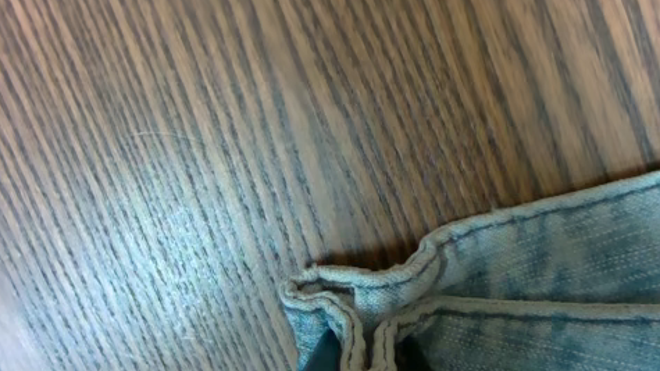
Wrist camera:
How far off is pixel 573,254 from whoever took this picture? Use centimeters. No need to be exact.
9 centimeters
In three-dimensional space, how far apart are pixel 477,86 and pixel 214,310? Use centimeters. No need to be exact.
8 centimeters
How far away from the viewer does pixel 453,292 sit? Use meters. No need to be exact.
0.09 meters
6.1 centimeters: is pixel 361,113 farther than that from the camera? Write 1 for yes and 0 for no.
1
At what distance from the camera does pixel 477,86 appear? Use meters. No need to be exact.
0.09 meters
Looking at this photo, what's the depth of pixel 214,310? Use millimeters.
109 millimeters
